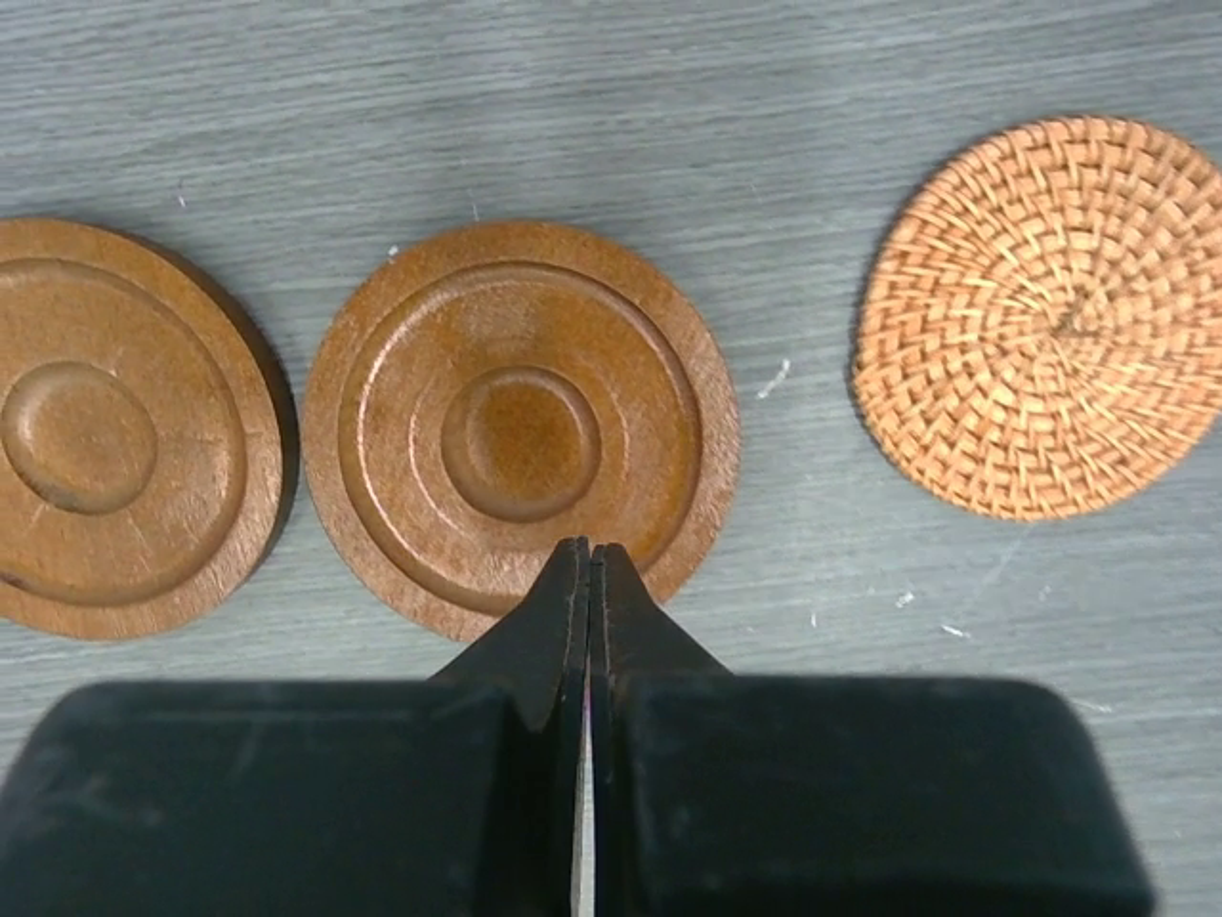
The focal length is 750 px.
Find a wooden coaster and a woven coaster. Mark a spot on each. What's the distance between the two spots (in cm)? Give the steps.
Wooden coaster: pixel (520, 390), depth ≈ 18.7 cm
Woven coaster: pixel (1037, 373), depth ≈ 18.5 cm
Offset across the image ≈ 12.9 cm
Depth offset = 18.7 - 18.5 = 0.2 cm
Distance = √(offset across the image² + depth offset²) = √(12.9² + 0.2²) = 12.9 cm
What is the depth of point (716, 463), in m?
0.188
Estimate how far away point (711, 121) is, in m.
0.178
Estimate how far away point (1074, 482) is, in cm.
19.3
